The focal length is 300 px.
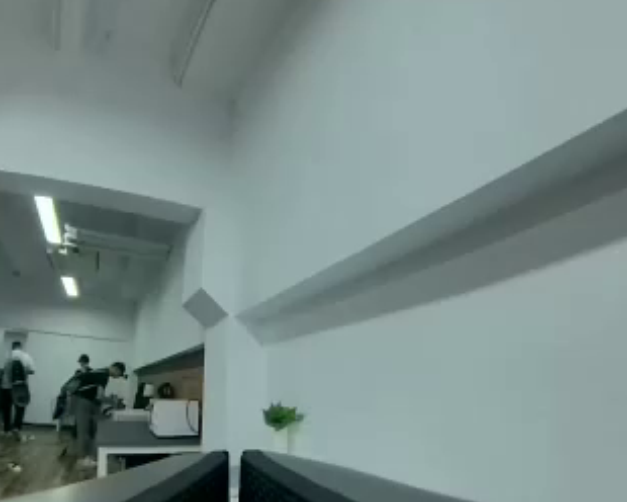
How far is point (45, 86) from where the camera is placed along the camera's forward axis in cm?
131.9

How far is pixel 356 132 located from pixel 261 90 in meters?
1.048

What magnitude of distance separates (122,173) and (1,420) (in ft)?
17.743

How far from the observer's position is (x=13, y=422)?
3.005m

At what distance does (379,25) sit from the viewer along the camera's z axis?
0.958 meters

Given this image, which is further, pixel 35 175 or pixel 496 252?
pixel 35 175

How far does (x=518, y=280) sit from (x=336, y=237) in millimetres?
500

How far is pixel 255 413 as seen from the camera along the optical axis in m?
1.296

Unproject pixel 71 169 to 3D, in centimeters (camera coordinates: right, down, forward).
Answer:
(-123.3, -48.2, 128.8)

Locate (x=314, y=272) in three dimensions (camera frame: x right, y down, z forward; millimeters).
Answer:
(4, 68, 995)

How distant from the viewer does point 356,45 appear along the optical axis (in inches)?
41.02

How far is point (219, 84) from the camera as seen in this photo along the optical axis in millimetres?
1983

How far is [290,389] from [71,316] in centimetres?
549.9

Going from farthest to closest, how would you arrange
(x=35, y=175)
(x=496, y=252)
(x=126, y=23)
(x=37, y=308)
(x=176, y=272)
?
(x=37, y=308) > (x=176, y=272) > (x=126, y=23) > (x=35, y=175) > (x=496, y=252)

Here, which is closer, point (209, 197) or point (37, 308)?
point (209, 197)

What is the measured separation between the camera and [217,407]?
1.333m

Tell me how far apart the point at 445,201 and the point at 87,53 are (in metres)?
2.311

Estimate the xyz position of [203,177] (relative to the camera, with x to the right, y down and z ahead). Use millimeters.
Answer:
(-652, -464, 1769)

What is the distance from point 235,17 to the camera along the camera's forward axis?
1562 millimetres

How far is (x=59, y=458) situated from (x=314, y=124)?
457.4 cm

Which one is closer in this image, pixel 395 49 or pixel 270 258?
pixel 395 49

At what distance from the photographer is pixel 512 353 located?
0.619 m

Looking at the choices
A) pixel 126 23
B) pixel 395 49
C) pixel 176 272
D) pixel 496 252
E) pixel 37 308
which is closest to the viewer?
pixel 496 252
